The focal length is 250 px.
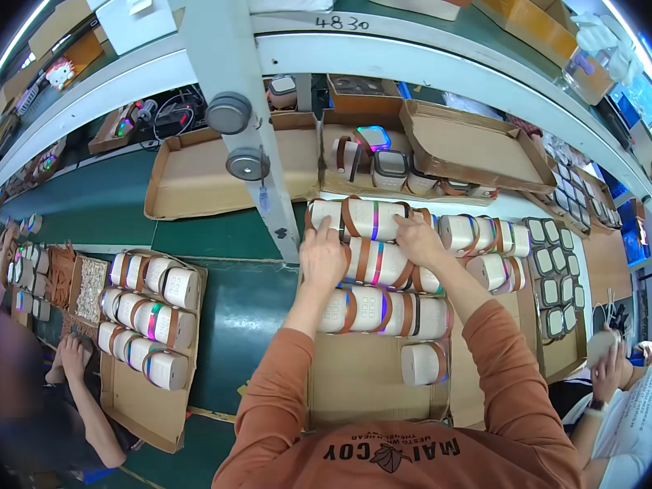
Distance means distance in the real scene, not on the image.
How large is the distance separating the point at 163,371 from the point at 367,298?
18.75 inches

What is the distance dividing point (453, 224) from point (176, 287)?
29.55 inches

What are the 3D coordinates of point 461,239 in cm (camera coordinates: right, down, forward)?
(34.3, -1.5, 56.7)

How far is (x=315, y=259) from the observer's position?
0.422m

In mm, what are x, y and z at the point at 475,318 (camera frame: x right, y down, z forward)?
(217, 105, 305)

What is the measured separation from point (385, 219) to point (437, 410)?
0.444 meters

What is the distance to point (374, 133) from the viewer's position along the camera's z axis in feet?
2.051

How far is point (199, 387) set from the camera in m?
0.490

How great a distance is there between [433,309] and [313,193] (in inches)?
14.70

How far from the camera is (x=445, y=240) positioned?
1.740 feet

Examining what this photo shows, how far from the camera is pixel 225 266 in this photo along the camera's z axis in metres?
0.580

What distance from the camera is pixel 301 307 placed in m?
0.400

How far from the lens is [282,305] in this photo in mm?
562

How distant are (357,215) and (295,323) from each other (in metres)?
0.256

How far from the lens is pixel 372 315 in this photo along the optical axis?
1.469 feet

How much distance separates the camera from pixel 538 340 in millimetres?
462

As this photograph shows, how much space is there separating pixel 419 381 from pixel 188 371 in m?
0.529

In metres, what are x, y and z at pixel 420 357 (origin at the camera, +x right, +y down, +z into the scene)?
(0.180, 0.214, 0.418)
